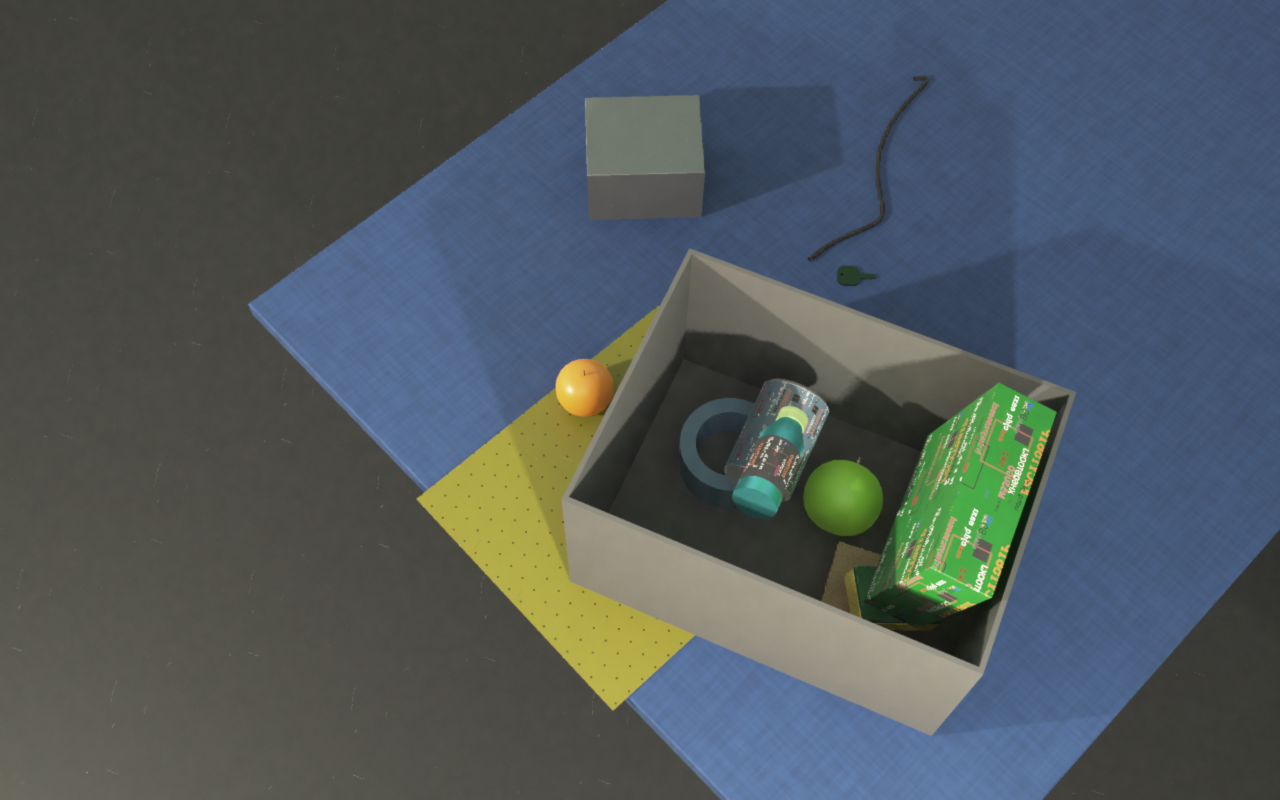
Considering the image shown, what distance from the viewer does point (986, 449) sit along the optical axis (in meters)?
1.215

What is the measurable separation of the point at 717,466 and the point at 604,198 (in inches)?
14.02

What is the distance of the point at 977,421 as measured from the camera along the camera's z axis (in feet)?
4.085

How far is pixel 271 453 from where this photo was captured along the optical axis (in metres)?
2.249

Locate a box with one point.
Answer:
[961, 509]

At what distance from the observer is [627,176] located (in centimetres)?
156.5

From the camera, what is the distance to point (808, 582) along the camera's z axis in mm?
1425

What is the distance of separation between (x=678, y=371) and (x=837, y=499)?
0.259 metres

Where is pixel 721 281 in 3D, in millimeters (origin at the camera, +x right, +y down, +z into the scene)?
(83, -121, 1375)

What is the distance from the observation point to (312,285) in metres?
1.593

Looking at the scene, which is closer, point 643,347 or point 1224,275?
point 643,347

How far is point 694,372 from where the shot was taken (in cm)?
154.0

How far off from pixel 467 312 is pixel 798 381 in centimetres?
39.6

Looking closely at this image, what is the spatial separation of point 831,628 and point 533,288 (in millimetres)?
587

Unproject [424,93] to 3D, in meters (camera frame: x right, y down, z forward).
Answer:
(-0.415, -0.591, 2.604)

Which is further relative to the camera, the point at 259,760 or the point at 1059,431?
the point at 259,760

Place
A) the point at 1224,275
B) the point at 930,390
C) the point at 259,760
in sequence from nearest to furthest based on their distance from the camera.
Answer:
1. the point at 930,390
2. the point at 1224,275
3. the point at 259,760

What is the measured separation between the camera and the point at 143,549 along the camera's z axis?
2.169m
